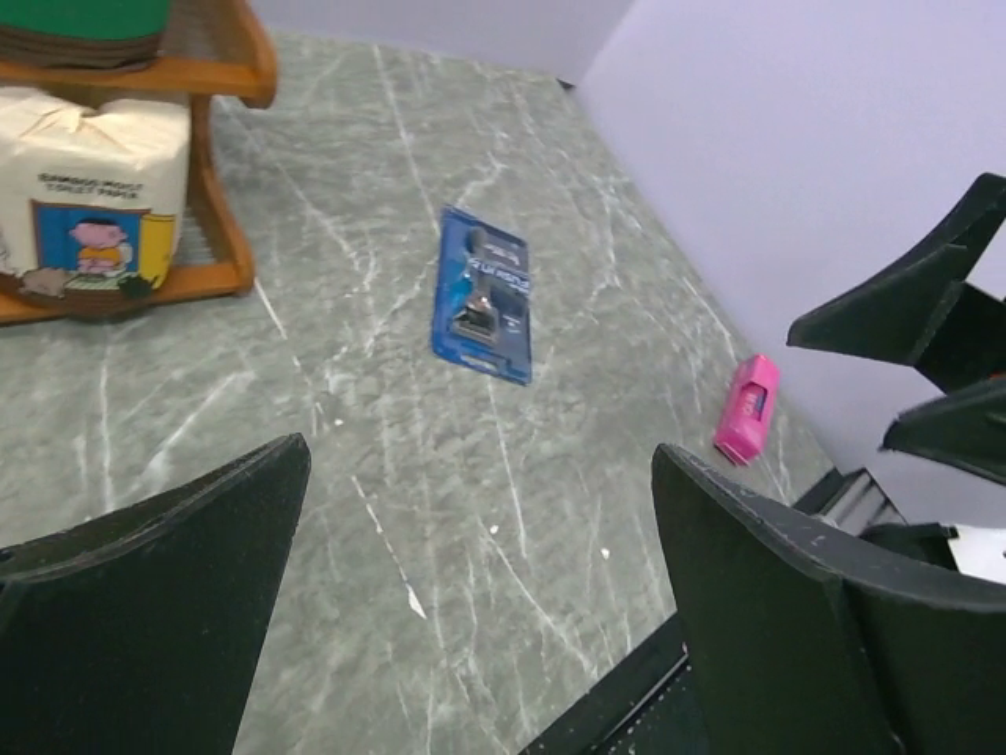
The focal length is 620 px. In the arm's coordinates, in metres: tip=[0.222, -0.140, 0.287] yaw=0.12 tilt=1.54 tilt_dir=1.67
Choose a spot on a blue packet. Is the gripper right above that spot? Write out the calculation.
Blue packet: at (483, 279)
Going straight down, the gripper lands at: (247, 674)
Error right in the picture ≈ 0.120 m
Error up in the picture ≈ 0.353 m
Picture right, in the arm's axes = (cos(yaw), sin(yaw)) = (cos(0.12), sin(0.12)) = (0.993, 0.120)
Picture up, in the arm's axes = (-sin(yaw), cos(yaw)) = (-0.120, 0.993)
Move = error right × picture right + error up × picture up = 0.120 × (0.993, 0.120) + 0.353 × (-0.120, 0.993) = (0.077, 0.365) m
Target = tip + move = (0.222, -0.140) + (0.077, 0.365) = (0.299, 0.225) m
Distance to move = √(0.077² + 0.365²) = 0.373 m
Lined up (within 0.02 m)? 0.373 ≥ 0.02, so no
